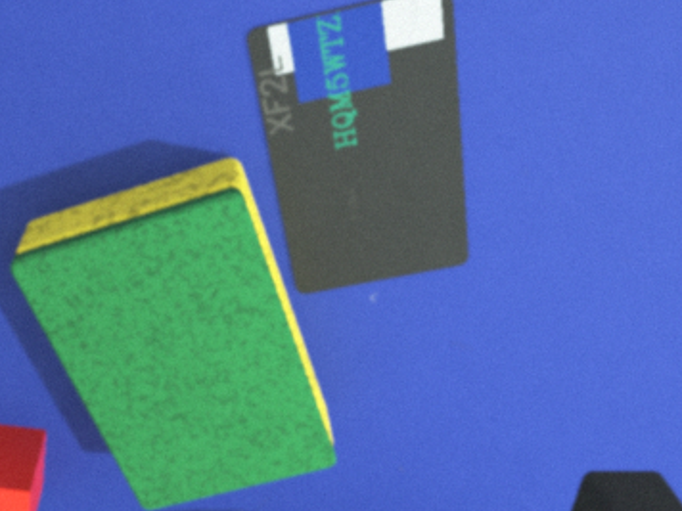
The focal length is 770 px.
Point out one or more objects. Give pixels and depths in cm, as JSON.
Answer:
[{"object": "card", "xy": [366, 138], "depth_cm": 22.4}, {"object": "block", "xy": [4, 477], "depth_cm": 23.9}, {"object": "sponge", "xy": [179, 335], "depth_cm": 21.8}]

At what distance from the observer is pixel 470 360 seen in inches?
10.71

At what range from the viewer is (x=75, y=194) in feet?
0.72

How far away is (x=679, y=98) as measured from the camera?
0.23 meters

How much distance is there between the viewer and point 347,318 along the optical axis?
0.26 metres

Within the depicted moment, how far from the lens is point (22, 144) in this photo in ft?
0.68
